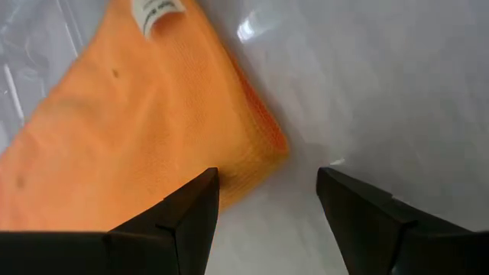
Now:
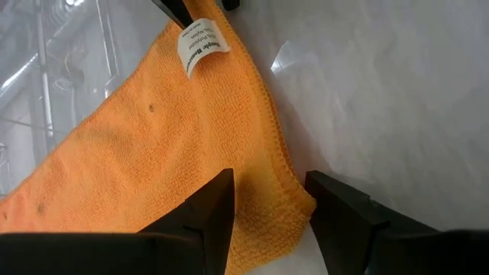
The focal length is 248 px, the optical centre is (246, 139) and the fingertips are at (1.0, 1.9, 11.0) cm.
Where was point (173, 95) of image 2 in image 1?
[135, 58]
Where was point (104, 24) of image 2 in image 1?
[60, 1]
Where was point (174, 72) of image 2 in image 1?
[132, 35]
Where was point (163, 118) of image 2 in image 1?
[128, 82]
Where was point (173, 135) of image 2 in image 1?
[140, 98]
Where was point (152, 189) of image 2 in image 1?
[125, 151]
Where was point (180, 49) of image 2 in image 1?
[135, 10]
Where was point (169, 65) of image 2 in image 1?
[126, 28]
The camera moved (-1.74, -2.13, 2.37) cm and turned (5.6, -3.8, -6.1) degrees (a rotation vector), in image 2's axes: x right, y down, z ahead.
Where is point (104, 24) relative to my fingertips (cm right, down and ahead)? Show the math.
Match in image 1: (60, 1)
Lens distortion: too large to triangulate
Estimated depth ~ 19.1 cm
Right of the camera ~ -11.1 cm
Down from the camera ~ -9.0 cm
From the fingertips = (right, down, depth) - fingertips = (-11.1, -9.0, 19.1) - (1.0, 1.9, 11.0) = (-12.1, -10.9, 8.1) cm
Between the fingers? no
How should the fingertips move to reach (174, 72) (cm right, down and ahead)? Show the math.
Match in image 1: (132, 35)
Lens distortion: too large to triangulate
Estimated depth ~ 13.9 cm
Right of the camera = (x - centre x) * depth / focal length = (174 - 246) * 13.9 / 248 = -4.0 cm
Down from the camera = (y - centre y) * depth / focal length = (72 - 139) * 13.9 / 248 = -3.8 cm
From the fingertips = (right, down, depth) - fingertips = (-4.0, -3.8, 13.9) - (1.0, 1.9, 11.0) = (-5.0, -5.7, 2.9) cm
Between the fingers? no
